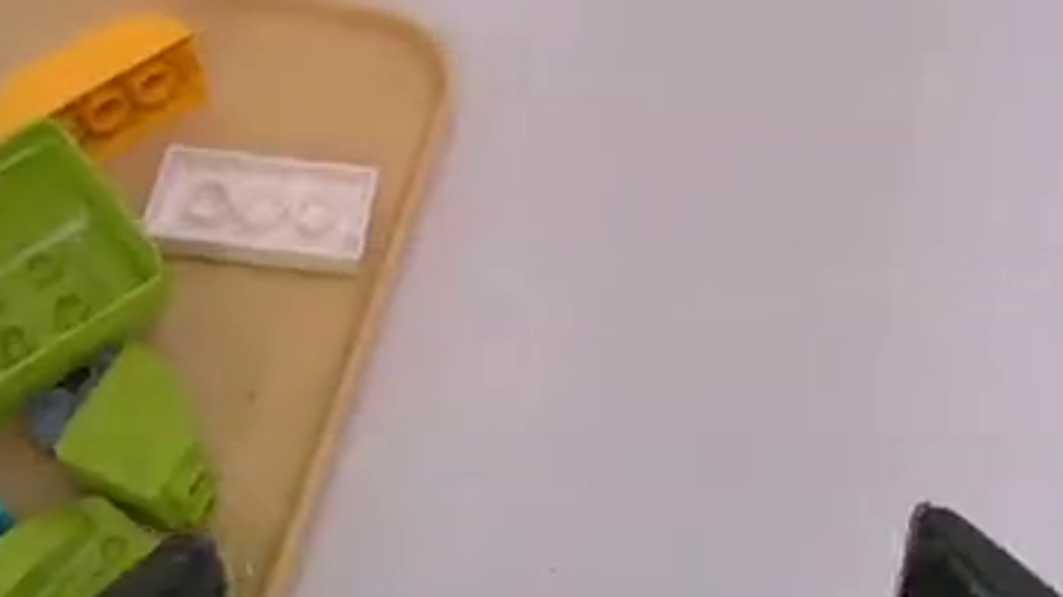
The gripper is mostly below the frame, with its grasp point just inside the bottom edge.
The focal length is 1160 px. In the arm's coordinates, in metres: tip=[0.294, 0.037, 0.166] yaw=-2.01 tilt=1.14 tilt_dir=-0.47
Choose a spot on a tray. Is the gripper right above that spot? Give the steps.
Tray: at (348, 57)
Going straight down, the gripper lands: below the image
Offset right in the image ≈ -0.058 m
Offset up in the image ≈ 0.237 m
Image right, in the arm's axes = (cos(yaw), sin(yaw)) = (cos(-2.01), sin(-2.01)) = (-0.425, -0.905)
Image up, in the arm's axes = (-sin(yaw), cos(yaw)) = (0.905, -0.425)
Move = offset right * image right + offset up * image up = -0.058 * (-0.425, -0.905) + 0.237 * (0.905, -0.425) = (0.239, -0.048) m
New position = tip + move = (0.294, 0.037) + (0.239, -0.048) = (0.533, -0.011) m
Length of the move = sqrt(0.239^2 + (-0.048)^2) = 0.244 m
Lined up (within 0.02 m)? 0.244 >= 0.02, so no
